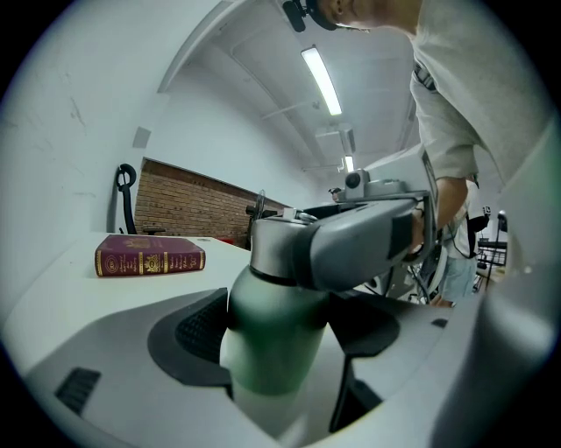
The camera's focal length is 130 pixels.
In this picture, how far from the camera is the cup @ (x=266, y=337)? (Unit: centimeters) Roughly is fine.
8
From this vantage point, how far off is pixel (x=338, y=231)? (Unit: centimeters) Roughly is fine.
7
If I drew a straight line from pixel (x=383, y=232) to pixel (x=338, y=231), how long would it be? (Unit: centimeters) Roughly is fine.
3
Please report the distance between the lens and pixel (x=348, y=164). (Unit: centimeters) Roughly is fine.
354
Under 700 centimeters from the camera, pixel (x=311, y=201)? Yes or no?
yes
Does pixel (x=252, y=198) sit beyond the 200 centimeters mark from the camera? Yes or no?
yes
